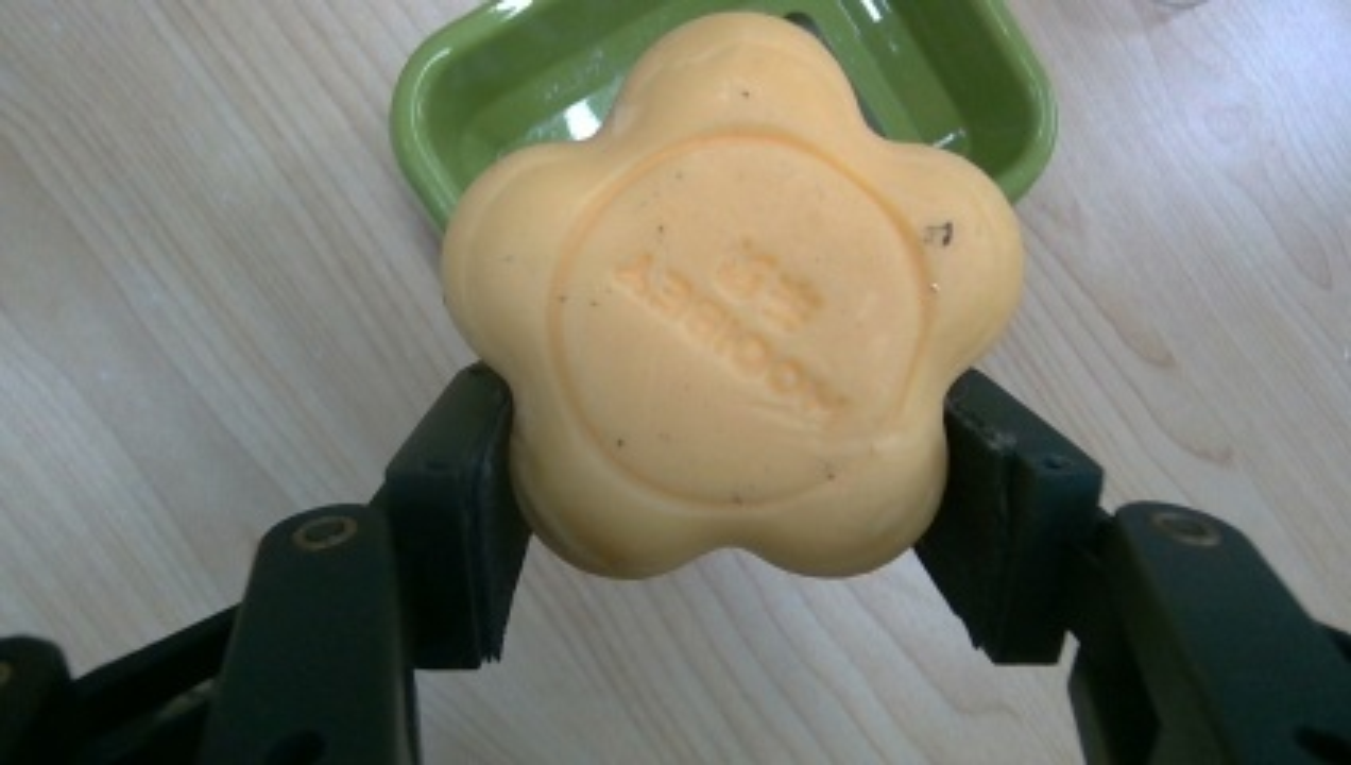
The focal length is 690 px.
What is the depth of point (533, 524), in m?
0.08
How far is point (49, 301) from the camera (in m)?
0.15
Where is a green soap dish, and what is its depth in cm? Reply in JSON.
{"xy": [508, 81], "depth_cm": 14.4}
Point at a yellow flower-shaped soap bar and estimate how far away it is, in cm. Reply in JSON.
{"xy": [734, 269], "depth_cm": 6.8}
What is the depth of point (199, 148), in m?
0.16
